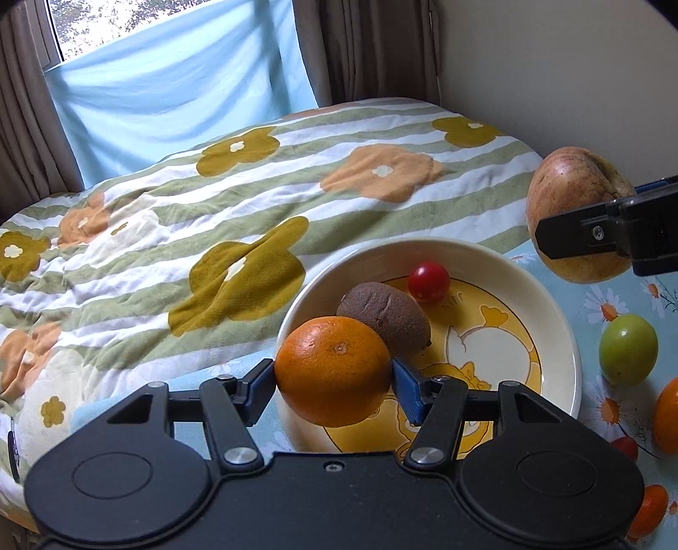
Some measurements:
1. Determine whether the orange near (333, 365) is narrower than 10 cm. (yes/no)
Yes.
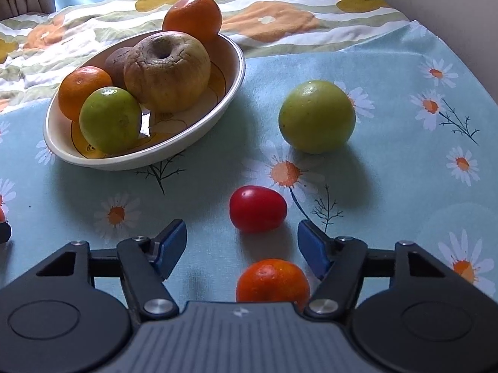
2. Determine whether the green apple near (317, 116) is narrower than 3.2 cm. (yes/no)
No.
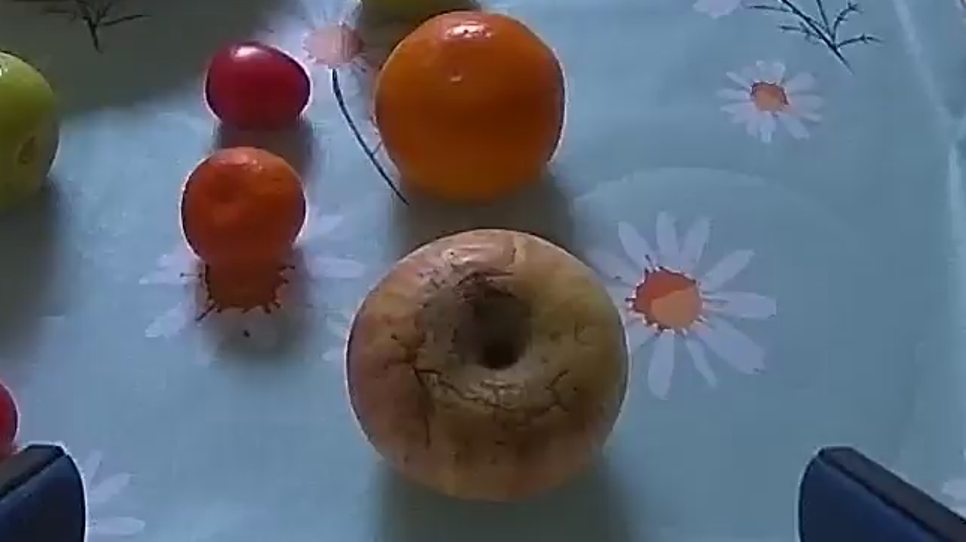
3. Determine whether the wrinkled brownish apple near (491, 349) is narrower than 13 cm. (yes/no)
Yes.
